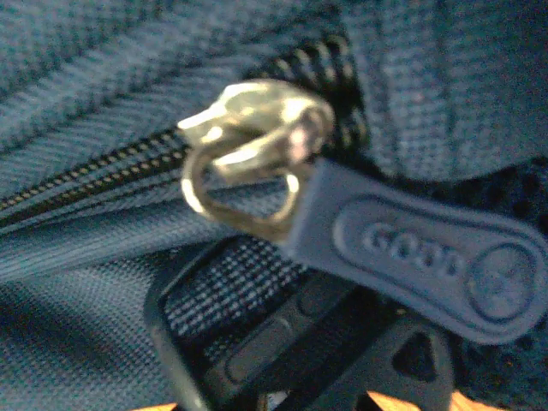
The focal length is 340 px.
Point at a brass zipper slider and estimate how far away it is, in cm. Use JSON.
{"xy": [276, 140], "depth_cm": 4.5}
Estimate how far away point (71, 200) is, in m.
0.069
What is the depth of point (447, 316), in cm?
4.8
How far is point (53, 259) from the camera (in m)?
0.075
